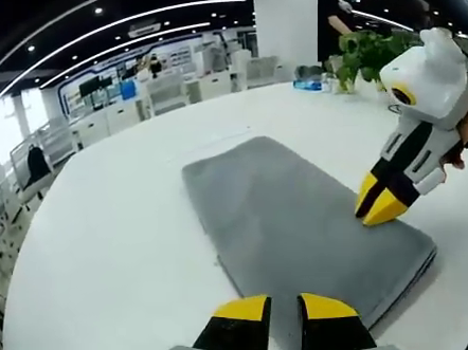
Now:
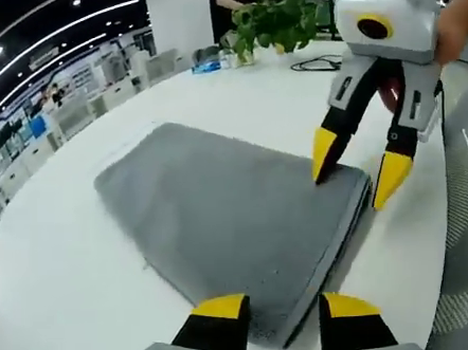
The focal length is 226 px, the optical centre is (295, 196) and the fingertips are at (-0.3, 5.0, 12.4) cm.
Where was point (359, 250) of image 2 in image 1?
[414, 302]
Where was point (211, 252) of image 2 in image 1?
[284, 272]
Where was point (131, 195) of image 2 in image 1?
[218, 196]
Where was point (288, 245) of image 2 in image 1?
[353, 281]
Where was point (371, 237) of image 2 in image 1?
[426, 294]
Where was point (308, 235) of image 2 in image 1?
[373, 276]
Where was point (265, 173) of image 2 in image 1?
[343, 211]
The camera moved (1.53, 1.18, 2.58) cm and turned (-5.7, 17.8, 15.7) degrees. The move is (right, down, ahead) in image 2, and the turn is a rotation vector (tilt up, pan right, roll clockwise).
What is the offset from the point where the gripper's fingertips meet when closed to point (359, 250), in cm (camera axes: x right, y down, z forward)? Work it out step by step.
Match in image 1: (414, 302)
Lens distortion: too large to triangulate
Depth by eye ≈ 17.4 cm
Right of the camera ≈ 5.2 cm
Down from the camera ≈ 4.4 cm
Offset = (right, down, depth) − fingertips = (5.2, 4.4, 17.4) − (-0.3, 5.0, 12.4) = (5.5, -0.6, 5.0) cm
Between the fingers? no
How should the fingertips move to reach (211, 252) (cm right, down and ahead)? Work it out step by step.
Match in image 1: (284, 272)
Lens distortion: too large to triangulate
Depth by eye ≈ 17.2 cm
Right of the camera ≈ -6.9 cm
Down from the camera ≈ 4.6 cm
Offset = (right, down, depth) − fingertips = (-6.9, 4.6, 17.2) − (-0.3, 5.0, 12.4) = (-6.6, -0.4, 4.8) cm
Between the fingers? no
